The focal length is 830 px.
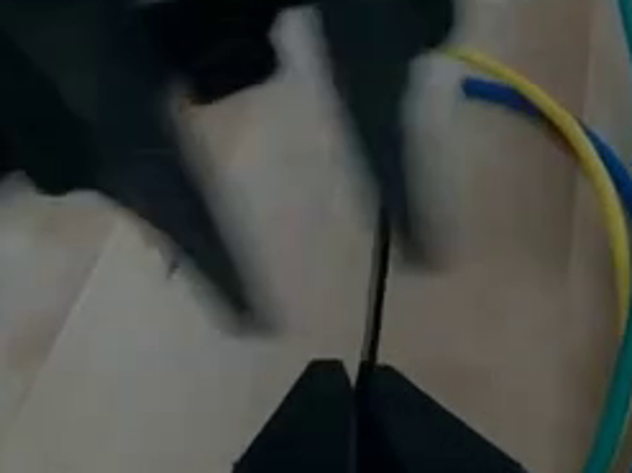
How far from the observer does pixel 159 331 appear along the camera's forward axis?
10.84 inches

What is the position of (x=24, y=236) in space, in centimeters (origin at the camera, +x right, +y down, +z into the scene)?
(-12.5, 0.0, 34.9)

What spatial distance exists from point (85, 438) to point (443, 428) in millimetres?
199

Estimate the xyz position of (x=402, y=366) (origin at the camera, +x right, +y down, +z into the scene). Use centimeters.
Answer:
(2.3, 3.5, 22.7)

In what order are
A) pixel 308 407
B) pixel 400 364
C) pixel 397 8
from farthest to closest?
pixel 400 364 → pixel 397 8 → pixel 308 407

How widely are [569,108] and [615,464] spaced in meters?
0.117

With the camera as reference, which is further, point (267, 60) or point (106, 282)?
point (106, 282)

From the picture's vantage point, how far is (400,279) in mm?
245

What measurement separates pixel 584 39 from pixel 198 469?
0.184 m

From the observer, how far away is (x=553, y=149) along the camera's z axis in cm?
25.3

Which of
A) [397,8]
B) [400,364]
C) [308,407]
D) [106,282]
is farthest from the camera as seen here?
[106,282]

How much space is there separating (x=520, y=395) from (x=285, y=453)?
13.9cm

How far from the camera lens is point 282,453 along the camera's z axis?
0.077 m

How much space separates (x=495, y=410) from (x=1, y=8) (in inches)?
5.66

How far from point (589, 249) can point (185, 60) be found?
0.123 metres

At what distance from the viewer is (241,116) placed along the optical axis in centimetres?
33.8

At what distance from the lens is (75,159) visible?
15.1 centimetres

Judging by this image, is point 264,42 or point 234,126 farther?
point 234,126

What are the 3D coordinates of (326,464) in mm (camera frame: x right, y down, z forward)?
(1, 21, 75)

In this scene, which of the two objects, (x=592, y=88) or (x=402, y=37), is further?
(x=592, y=88)

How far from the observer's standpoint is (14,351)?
0.300 m

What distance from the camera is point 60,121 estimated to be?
5.68 inches

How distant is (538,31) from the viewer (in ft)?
0.953
